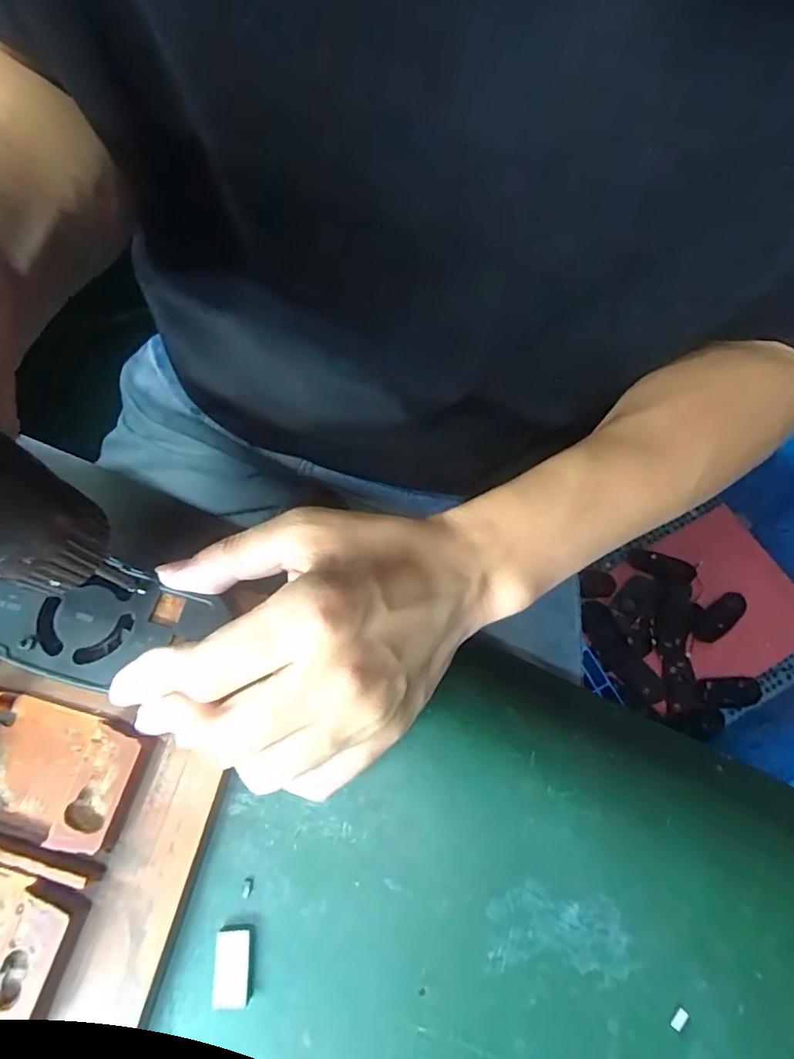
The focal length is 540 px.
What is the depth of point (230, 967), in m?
0.188
